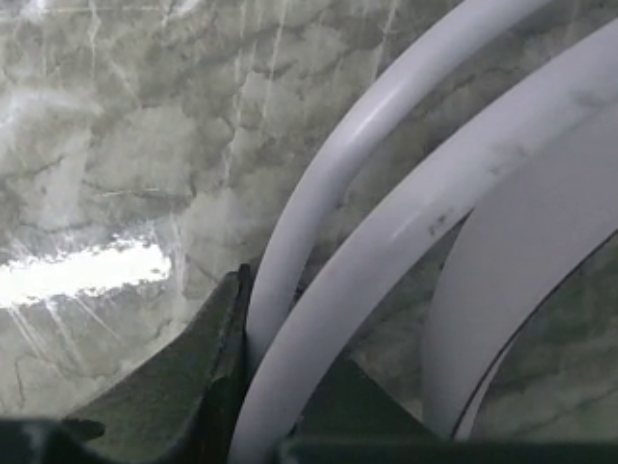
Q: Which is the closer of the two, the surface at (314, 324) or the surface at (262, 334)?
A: surface at (314, 324)
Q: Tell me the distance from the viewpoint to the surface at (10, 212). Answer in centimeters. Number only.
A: 14.8
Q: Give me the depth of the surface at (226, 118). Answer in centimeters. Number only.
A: 14.3
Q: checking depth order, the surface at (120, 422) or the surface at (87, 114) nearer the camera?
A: surface at (120, 422)
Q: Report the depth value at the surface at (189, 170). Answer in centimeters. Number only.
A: 14.6
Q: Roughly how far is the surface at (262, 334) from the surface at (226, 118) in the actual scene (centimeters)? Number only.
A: 4.8
